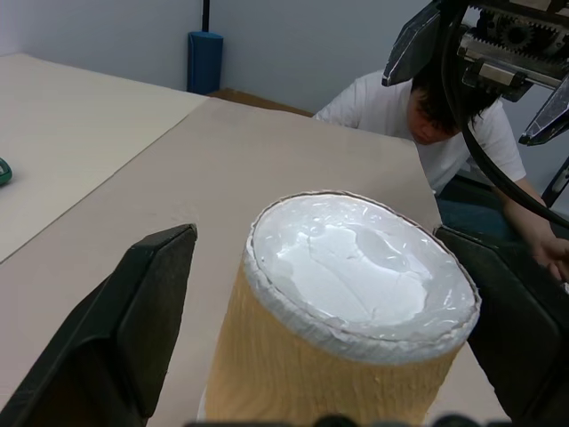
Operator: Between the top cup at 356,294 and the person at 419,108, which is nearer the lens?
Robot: The top cup
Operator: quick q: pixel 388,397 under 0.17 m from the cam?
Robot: Yep
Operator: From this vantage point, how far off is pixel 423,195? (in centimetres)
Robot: About 45.9 cm
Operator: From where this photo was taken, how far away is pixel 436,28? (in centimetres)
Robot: About 17.1 cm
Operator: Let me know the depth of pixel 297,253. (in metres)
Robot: About 0.080 m
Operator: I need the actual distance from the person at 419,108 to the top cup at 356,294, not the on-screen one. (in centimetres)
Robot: About 87.4 cm
